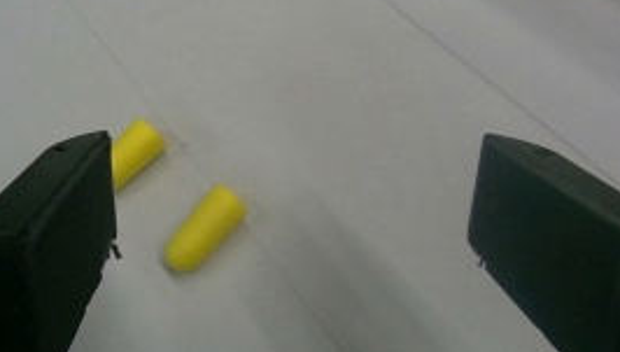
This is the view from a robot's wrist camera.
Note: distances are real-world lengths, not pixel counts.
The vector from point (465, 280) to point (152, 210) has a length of 4 inches.
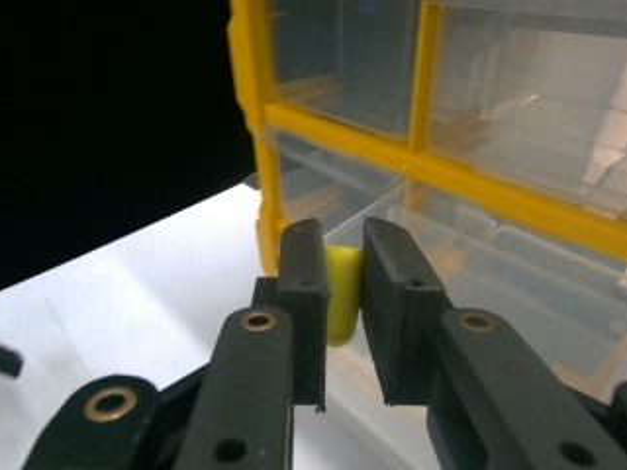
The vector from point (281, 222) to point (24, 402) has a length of 10 inches.
